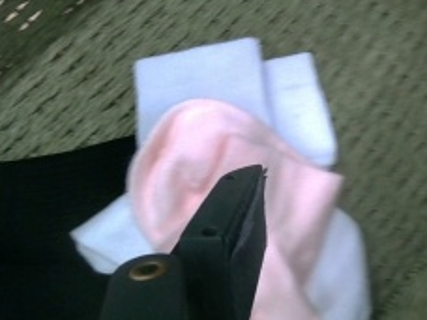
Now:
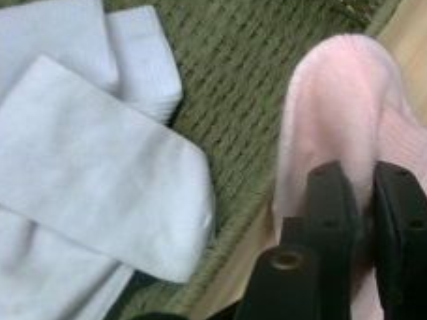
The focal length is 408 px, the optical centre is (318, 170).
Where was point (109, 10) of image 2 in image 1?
[266, 58]
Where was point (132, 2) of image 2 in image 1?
[285, 48]
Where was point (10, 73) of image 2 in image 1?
[158, 125]
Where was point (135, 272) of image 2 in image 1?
out of view
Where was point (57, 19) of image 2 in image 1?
[212, 68]
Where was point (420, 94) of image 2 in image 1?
out of view
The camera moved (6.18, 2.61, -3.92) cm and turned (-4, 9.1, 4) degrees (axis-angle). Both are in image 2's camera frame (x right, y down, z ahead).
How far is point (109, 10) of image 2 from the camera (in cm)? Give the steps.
Match in image 1: (266, 58)
Lens distortion: small
Corrected for the turn = (266, 58) rotated by (4, -9.1, -4) degrees = (187, 29)
Parallax in x = 187 − 109 = 78 px
Pixels from centre = 187 − 318 = -131 px
Depth = (focal length × move right − pixels from centre × move ahead) ÷ parallax = (408 × 6.18 − (-131) × (-3.92)) ÷ 78 = (2521.44 − 513.52) ÷ 78 = 2007.92 ÷ 78 = 25.7 cm
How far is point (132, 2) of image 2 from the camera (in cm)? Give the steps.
Match in image 1: (285, 48)
Lens distortion: small
Corrected for the turn = (285, 48) rotated by (4, -9.1, -4) degrees = (207, 17)
Parallax in x = 207 − 132 = 75 px
Pixels from centre = 207 − 318 = -111 px
Depth = (focal length × move right − pixels from centre × move ahead) ÷ parallax = (408 × 6.18 − (-111) × (-3.92)) ÷ 75 = (2521.44 − 435.12) ÷ 75 = 2086.32 ÷ 75 = 27.8 cm
